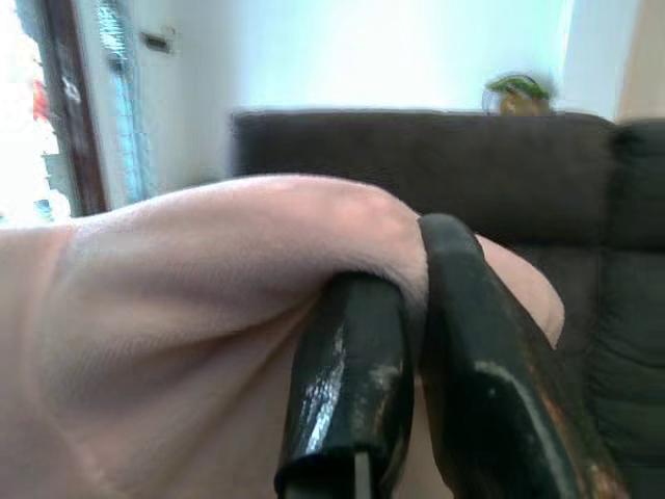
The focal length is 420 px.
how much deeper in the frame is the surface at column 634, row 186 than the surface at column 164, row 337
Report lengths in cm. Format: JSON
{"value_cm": 61.6}
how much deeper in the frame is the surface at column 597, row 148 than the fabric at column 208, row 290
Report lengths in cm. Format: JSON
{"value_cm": 62.6}
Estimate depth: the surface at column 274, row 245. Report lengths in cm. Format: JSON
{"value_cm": 6.8}
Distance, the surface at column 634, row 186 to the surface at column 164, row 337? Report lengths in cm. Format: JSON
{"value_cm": 81.4}
